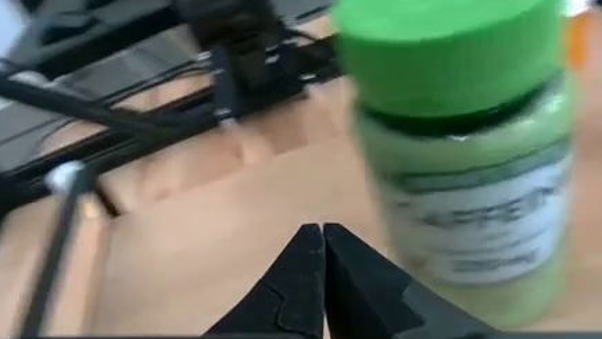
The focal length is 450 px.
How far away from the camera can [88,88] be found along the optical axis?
30.29 inches

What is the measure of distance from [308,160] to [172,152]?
0.35m

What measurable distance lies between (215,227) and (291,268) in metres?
0.13

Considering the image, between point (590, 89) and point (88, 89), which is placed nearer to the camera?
point (590, 89)

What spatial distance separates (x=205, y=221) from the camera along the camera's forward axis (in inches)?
8.00

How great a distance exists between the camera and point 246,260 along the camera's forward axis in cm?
17.9

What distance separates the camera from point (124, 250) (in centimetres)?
20.6

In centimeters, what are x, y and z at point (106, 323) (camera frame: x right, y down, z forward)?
(-7.8, 6.1, 17.7)

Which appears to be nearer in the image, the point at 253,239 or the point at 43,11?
the point at 253,239

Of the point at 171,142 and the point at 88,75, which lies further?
the point at 88,75

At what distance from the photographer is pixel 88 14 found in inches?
32.12

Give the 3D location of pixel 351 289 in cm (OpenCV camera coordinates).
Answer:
(0.9, 2.0, 7.7)

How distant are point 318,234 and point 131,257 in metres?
0.14

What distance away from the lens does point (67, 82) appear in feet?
2.64

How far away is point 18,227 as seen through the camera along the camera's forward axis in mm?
518

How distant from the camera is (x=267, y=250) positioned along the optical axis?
0.589ft

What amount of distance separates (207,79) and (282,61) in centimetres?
15.3
